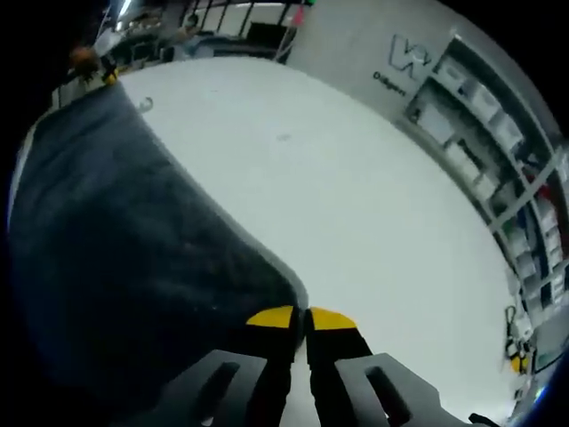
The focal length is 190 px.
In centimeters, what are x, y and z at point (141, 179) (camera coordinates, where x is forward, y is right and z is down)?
(12.5, -13.7, -3.8)

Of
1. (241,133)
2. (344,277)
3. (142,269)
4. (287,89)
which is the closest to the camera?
(142,269)

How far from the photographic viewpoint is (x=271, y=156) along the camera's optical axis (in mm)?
210

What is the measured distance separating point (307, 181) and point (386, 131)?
1.451ft

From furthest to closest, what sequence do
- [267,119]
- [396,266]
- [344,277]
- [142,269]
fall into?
1. [267,119]
2. [396,266]
3. [344,277]
4. [142,269]

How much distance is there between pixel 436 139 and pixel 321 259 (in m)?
2.094

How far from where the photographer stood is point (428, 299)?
0.167m

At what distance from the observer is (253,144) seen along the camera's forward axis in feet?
0.701

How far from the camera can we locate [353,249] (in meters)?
0.171

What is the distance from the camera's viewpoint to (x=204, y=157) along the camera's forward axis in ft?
0.574

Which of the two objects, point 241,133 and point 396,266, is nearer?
point 396,266

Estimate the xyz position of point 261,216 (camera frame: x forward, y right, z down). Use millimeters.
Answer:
(159, -28, -4)

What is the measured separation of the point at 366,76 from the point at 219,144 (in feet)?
8.057

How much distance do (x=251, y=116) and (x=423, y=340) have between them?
14.58 inches

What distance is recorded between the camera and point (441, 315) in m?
0.159

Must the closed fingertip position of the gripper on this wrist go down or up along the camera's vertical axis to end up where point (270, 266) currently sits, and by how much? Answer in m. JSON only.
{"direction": "up", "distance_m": 0.023}

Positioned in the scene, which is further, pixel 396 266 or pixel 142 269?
pixel 396 266

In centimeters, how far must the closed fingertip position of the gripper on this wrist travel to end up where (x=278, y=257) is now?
3.9

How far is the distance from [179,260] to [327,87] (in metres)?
0.745

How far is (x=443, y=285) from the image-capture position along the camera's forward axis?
189 millimetres

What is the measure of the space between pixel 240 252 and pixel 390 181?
0.866ft

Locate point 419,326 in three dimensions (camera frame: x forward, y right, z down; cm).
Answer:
(14.3, 12.9, 10.9)

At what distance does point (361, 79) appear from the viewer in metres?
1.747

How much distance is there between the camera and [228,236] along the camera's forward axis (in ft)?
0.439

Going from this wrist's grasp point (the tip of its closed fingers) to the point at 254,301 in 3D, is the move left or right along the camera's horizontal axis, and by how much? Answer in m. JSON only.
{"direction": "left", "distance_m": 0.037}

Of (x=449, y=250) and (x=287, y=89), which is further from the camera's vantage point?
(x=287, y=89)

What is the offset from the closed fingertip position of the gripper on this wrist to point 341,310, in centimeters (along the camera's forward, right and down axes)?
(0.5, 2.5, 1.5)
